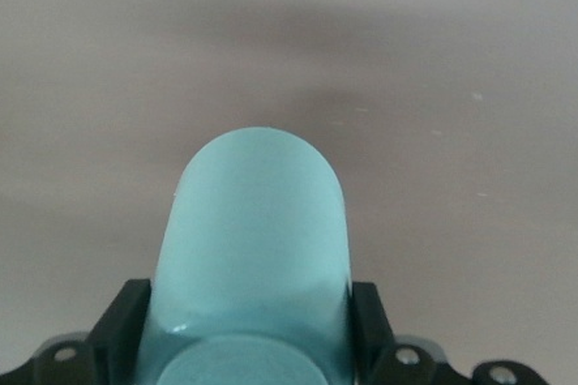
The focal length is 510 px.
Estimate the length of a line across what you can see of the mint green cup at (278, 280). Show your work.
Physical size ≈ 5.7 cm
Edge pixels: (154, 280), (349, 280)
Size in the image = 349 - 154 = 195 px
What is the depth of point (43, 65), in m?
0.37
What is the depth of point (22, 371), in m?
0.11
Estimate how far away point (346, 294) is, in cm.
14.8
